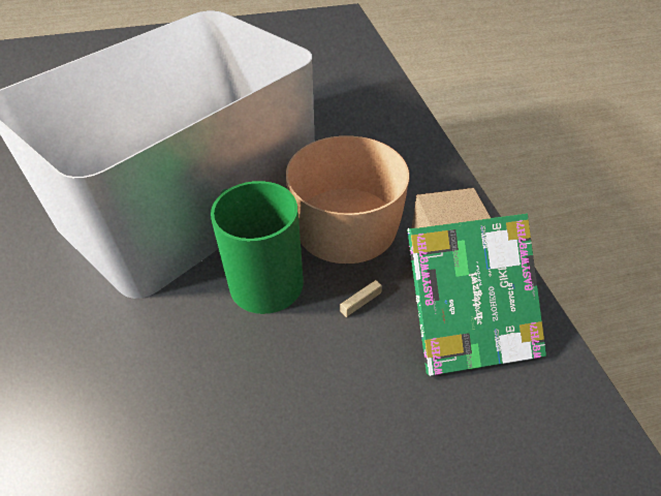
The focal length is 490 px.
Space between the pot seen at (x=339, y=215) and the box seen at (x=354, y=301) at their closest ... 0.04 m
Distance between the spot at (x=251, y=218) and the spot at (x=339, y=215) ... 0.10 m
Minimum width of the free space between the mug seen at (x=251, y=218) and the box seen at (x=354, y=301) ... 0.05 m
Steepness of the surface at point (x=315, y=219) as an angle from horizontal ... 89°
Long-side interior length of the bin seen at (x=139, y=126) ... 0.30 m
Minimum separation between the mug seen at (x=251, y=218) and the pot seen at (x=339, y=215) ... 0.02 m
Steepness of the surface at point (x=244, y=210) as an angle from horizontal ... 90°
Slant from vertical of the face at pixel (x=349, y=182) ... 7°
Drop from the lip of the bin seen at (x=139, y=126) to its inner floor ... 0.17 m
